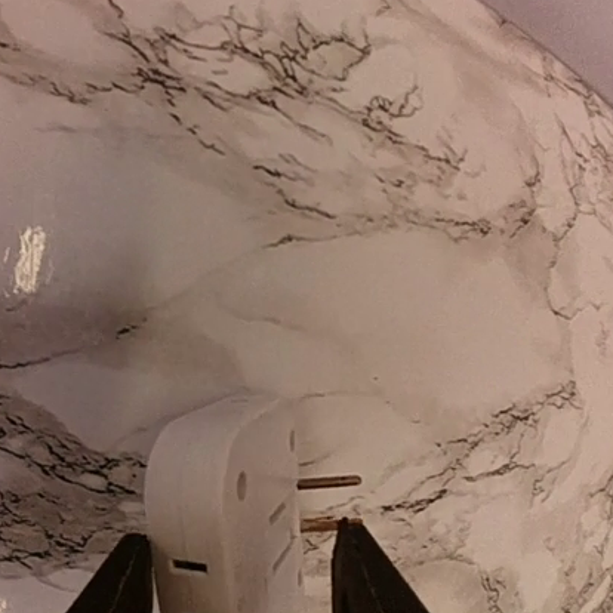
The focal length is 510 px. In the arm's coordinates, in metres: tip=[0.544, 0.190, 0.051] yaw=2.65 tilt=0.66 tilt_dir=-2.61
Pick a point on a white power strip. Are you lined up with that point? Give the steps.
White power strip: pixel (222, 516)
Going straight down, the gripper lands at: (237, 555)
Offset right in the image ≈ -0.005 m
Offset up in the image ≈ 0.012 m
Image right, in the arm's axes = (cos(yaw), sin(yaw)) = (cos(2.65), sin(2.65)) = (-0.882, 0.472)
Image up, in the arm's axes = (-sin(yaw), cos(yaw)) = (-0.472, -0.882)
Move = offset right × image right + offset up × image up = -0.005 × (-0.882, 0.472) + 0.012 × (-0.472, -0.882) = (-0.001, -0.013) m
New position = tip + move = (0.544, 0.190) + (-0.001, -0.013) = (0.543, 0.177) m
Distance to move = √((-0.001)² + (-0.013)²) = 0.013 m
Lined up (within 0.02 m)? 0.013 < 0.02, so yes
